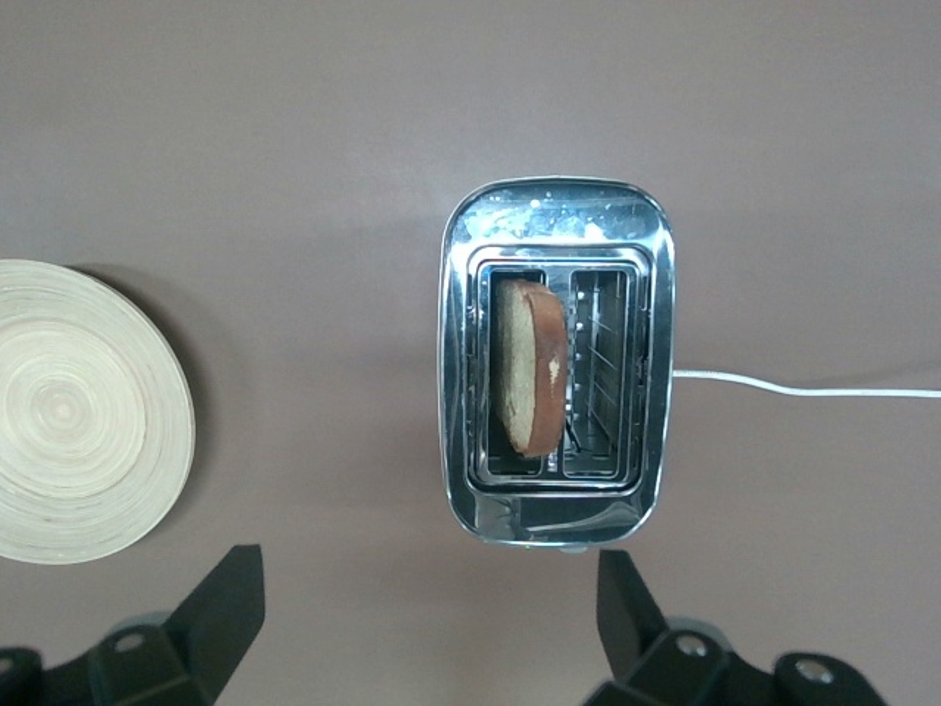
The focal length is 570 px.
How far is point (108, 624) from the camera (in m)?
0.621
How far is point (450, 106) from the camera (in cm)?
52.4
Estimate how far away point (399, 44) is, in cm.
51.7
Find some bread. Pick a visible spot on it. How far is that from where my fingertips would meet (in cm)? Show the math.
Where the fingertips would meet: at (436, 562), depth ≈ 16.4 cm
Bread: at (531, 356), depth ≈ 32.9 cm
Forward = object depth - fingertip depth = 32.9 - 16.4 = 16.5 cm
Right of the fingertips ≈ 4.4 cm
Down from the fingertips ≈ -5.9 cm
Straight-line distance = √(forward² + right² + down²) = √(16.5² + 4.4² + (-5.9)²) = 18.1 cm
